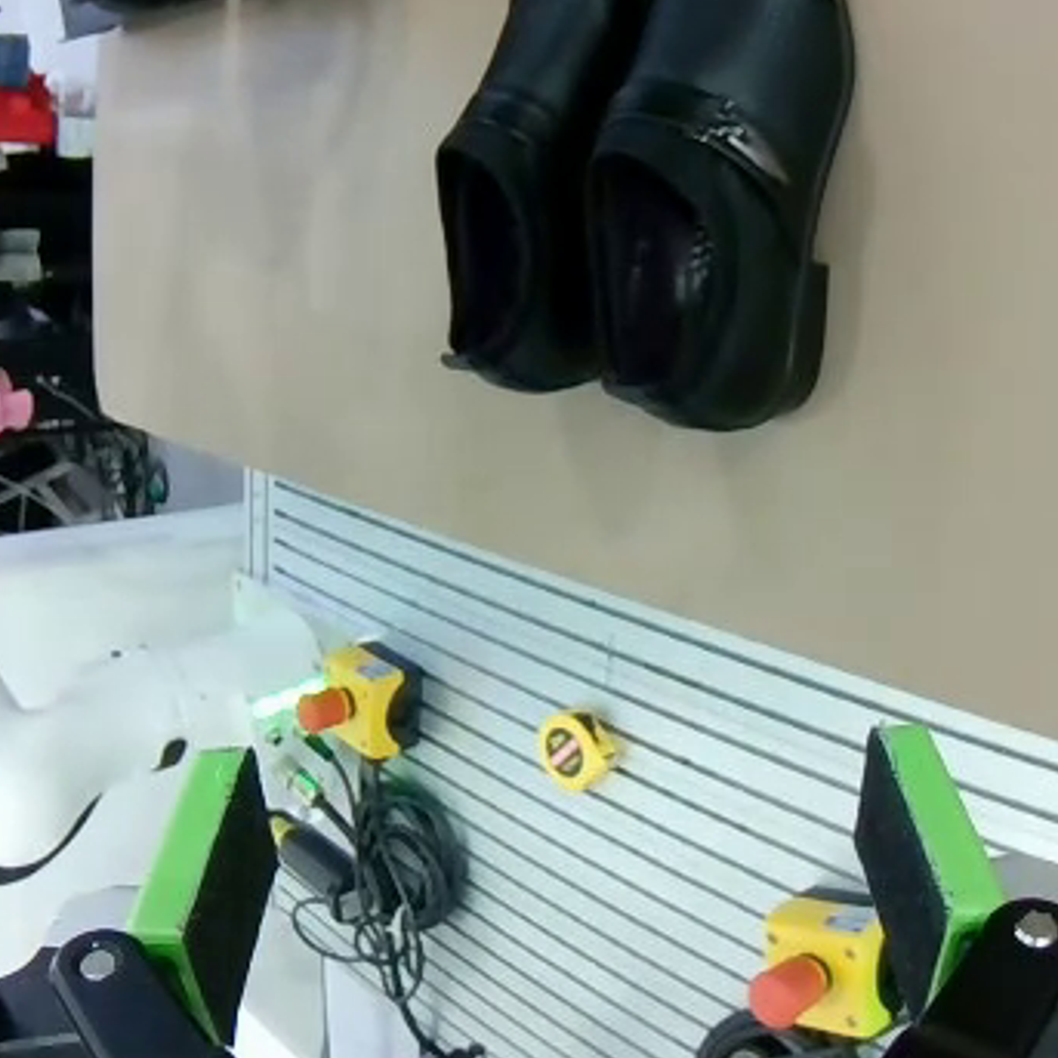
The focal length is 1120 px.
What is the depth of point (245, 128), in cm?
83.5
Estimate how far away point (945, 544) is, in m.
0.463
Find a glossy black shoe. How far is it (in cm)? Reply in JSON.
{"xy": [714, 155], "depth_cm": 43.4}
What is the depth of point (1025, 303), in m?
0.425
